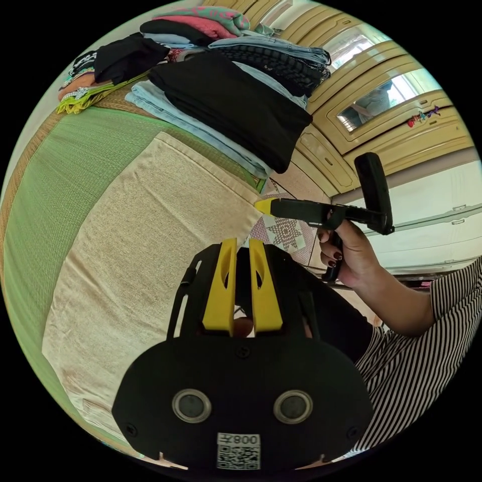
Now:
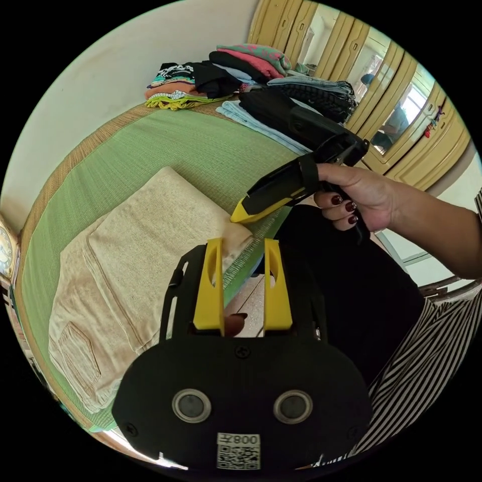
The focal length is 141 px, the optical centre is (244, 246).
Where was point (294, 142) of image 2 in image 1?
[232, 142]
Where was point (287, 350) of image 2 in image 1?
on the gripper
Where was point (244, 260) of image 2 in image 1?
hidden
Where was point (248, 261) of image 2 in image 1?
hidden
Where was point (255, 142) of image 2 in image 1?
[168, 150]
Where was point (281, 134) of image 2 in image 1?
[210, 128]
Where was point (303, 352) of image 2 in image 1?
on the gripper
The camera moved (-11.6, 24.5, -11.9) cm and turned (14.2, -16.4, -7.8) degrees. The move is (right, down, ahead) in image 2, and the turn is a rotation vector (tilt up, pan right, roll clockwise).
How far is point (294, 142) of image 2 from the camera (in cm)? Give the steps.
Same point in image 1: (232, 142)
Lens distortion: too large to triangulate
Depth by eye ≈ 46.2 cm
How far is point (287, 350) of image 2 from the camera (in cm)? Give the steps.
Same point in image 1: it moves with the camera, so can't triangulate
Depth by eye ≈ 4.7 cm
